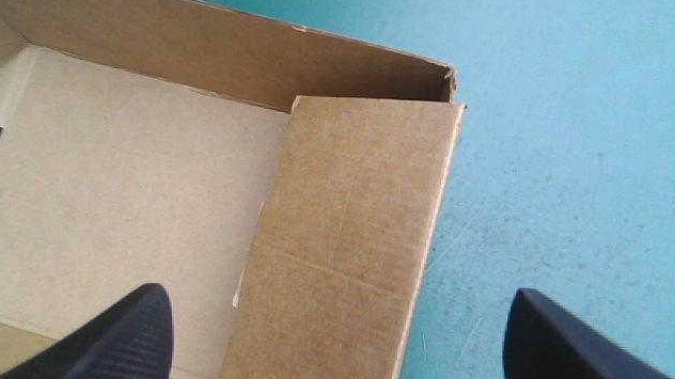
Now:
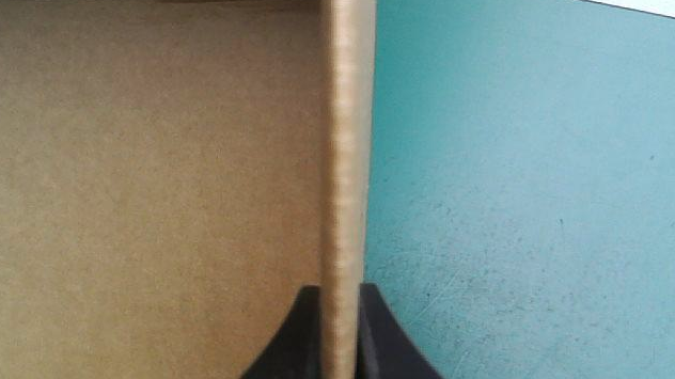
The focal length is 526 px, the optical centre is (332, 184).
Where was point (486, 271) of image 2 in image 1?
[506, 219]
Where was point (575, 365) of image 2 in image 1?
[609, 334]
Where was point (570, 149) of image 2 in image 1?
[617, 59]
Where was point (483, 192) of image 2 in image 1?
[504, 115]
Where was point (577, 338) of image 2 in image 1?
[613, 302]
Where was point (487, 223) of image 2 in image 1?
[509, 156]
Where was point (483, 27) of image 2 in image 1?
out of view
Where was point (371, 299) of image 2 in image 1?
on the gripper
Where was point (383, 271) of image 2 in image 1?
hidden
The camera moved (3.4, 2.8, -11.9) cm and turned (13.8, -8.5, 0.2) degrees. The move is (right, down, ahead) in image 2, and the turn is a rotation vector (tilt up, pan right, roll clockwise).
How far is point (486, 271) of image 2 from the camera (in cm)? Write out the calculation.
Same point in image 1: (506, 219)
Lens distortion: small
Corrected for the turn = (506, 219) rotated by (-13.8, 8.5, -0.2) degrees = (610, 357)
Parallax in x = 610 - 486 = 124 px
Pixels from centre = 610 - 332 = 278 px
Depth = (focal length * move right - pixels from centre * move ahead) / parallax = (526 * 3.4 - 278 * (-11.9)) / 124 = (1788.4 - (-3308.2)) / 124 = 5096.6 / 124 = 41.1 cm
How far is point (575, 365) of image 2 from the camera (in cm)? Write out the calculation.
Same point in image 1: (609, 334)
Lens distortion: small
Corrected for the turn = (609, 334) rotated by (-13.8, 8.5, -0.2) degrees = (760, 509)
Parallax in x = 760 - 575 = 185 px
Pixels from centre = 760 - 332 = 428 px
Depth = (focal length * move right - pixels from centre * move ahead) / parallax = (526 * 3.4 - 428 * (-11.9)) / 185 = (1788.4 - (-5093.2)) / 185 = 6881.6 / 185 = 37.2 cm
